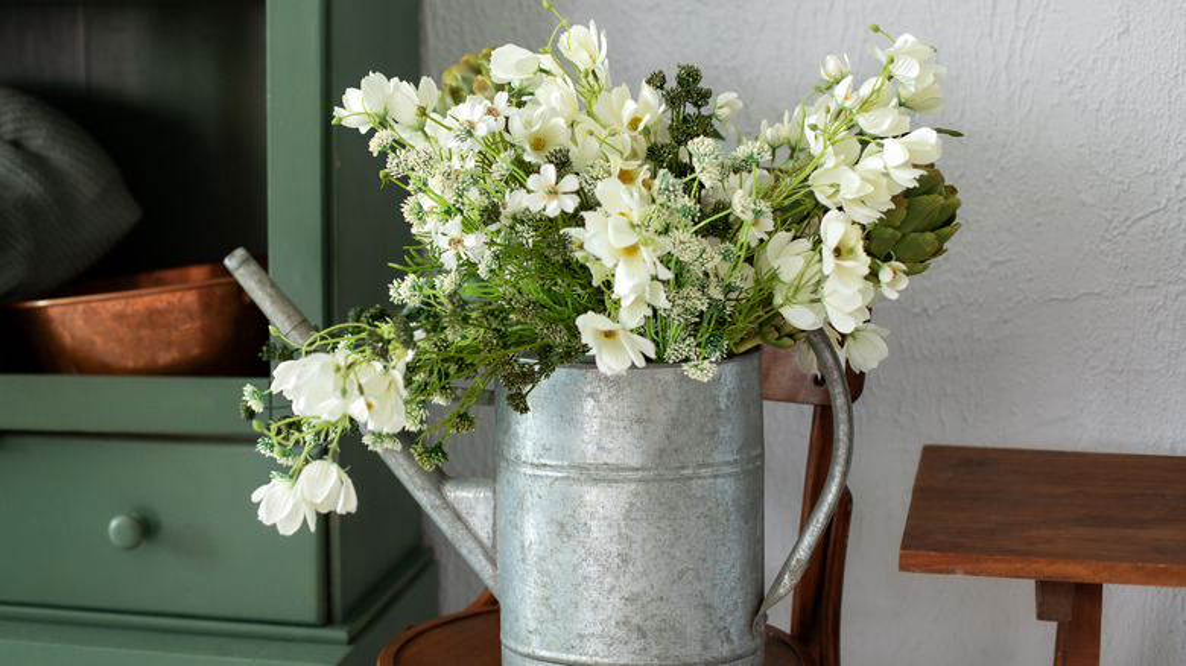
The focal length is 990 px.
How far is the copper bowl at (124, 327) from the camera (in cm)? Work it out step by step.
Edges: (14, 319), (266, 321)
Real size ≈ 27.3 cm
Size in pixels = √((266 − 14)² + (321 − 319)²) = 252 px
Depth = focal length × real size ÷ size in pixels = 990 × 27.3 ÷ 252 = 107.2 cm
